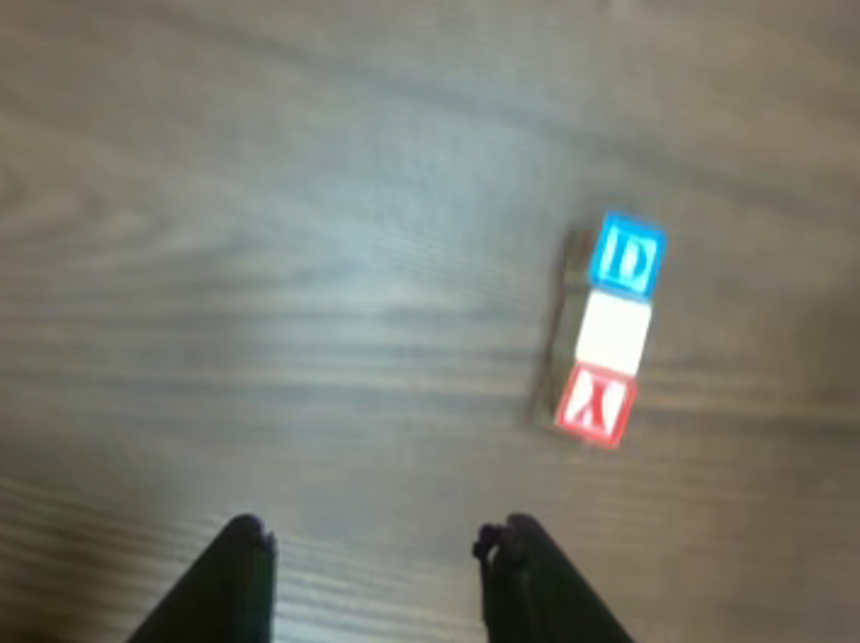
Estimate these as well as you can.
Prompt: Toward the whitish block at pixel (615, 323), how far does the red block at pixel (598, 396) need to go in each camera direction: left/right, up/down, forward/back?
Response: 0.008 m to the right, 0.031 m up, 0.002 m forward.

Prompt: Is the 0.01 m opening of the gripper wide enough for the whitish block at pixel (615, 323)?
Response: Nope.

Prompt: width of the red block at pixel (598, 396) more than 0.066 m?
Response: Nope.

